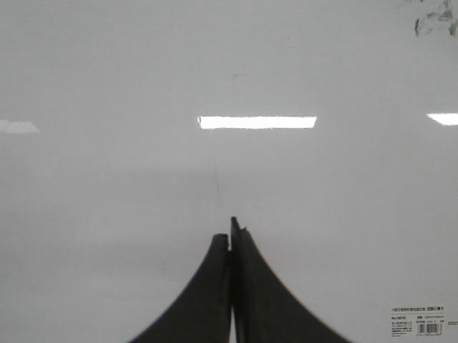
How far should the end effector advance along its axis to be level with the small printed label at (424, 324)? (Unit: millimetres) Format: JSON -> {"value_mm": 175}
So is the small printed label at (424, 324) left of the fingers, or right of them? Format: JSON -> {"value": "right"}
